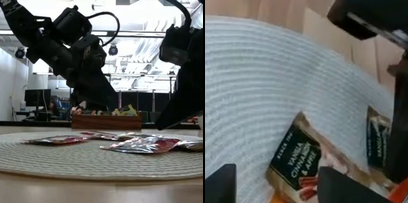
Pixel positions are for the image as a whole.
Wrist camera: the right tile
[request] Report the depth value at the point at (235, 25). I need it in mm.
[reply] 226 mm
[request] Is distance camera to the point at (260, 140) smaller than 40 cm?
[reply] Yep
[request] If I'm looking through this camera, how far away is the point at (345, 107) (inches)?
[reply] 10.1 in
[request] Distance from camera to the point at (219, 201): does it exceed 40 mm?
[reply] Yep
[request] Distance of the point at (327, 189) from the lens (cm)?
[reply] 9.5 cm
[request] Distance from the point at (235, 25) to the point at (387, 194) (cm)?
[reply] 16.9 cm
